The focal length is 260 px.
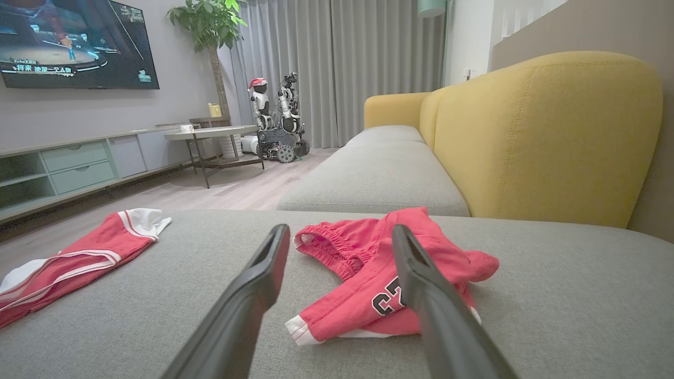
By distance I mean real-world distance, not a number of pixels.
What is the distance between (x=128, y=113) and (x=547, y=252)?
3148 mm

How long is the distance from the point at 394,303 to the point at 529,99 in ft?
1.790

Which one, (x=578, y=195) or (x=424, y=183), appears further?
(x=424, y=183)

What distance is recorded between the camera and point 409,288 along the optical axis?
3.43 inches

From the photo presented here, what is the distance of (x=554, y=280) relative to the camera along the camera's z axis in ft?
1.001

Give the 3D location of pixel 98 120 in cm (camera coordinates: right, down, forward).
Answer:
(-200.4, -76.0, 209.2)

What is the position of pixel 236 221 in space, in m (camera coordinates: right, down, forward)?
(-0.209, 0.022, 0.537)

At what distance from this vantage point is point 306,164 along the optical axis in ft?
9.566

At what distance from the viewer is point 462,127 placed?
34.73 inches

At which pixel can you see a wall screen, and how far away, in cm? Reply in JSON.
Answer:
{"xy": [74, 45], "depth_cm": 183.4}

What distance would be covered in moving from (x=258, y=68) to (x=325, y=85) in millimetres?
1046

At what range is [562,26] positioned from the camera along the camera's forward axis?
847mm

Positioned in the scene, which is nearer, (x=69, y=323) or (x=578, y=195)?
(x=69, y=323)

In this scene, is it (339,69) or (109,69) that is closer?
(109,69)

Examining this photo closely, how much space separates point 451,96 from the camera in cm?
119.7

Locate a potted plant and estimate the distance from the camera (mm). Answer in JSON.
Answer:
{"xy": [211, 21], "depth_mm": 2917}

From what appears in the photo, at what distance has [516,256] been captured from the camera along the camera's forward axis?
356mm

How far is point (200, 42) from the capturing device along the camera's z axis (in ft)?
10.071

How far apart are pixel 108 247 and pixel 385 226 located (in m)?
0.444
